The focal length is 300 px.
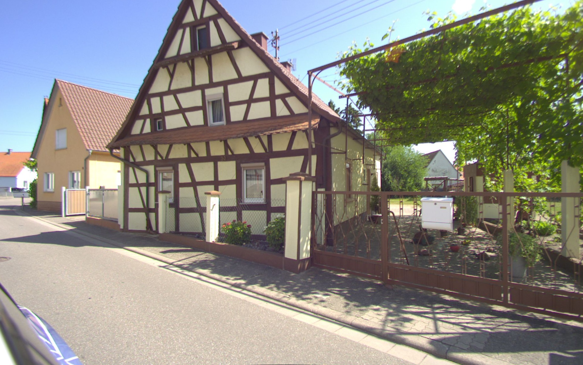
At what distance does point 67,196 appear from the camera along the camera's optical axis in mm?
16146

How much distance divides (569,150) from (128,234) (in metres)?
11.8

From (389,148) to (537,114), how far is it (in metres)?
10.1

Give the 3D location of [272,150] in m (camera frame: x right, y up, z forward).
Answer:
(-0.38, 0.81, 8.14)

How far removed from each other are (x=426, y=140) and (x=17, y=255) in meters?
15.5

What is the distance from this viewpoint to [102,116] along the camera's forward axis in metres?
19.8

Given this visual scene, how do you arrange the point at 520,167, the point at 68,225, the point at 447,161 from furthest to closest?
the point at 447,161 → the point at 68,225 → the point at 520,167

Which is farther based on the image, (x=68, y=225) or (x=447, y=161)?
(x=447, y=161)

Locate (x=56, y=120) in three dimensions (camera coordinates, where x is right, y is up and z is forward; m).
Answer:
(-14.87, 3.84, 19.55)

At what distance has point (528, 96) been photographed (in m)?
7.38

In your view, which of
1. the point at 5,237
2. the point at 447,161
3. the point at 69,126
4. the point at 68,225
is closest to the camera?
the point at 5,237

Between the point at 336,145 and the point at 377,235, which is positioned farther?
the point at 377,235

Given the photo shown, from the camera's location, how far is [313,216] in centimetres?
549

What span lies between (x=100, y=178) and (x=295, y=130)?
15.2 m

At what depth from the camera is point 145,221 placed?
32.3ft

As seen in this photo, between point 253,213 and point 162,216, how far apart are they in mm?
2636

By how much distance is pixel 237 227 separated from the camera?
8599 millimetres

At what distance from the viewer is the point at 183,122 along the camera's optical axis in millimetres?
9226

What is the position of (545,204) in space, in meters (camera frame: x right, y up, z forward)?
(6.38, -0.55, 7.48)

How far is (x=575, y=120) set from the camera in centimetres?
513

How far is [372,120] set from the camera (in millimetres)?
10585

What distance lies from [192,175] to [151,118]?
2514 millimetres

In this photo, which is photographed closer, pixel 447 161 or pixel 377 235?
pixel 377 235
